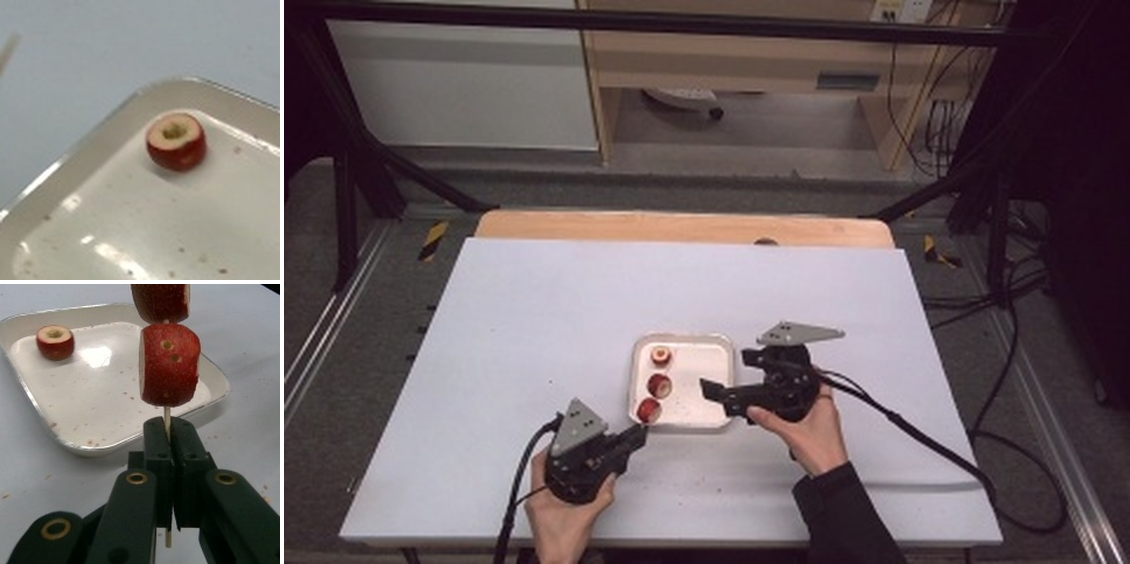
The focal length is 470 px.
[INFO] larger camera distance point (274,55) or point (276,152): point (274,55)
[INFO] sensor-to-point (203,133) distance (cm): 23
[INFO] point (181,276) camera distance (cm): 20
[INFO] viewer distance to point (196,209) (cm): 22
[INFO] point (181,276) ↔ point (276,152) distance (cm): 8
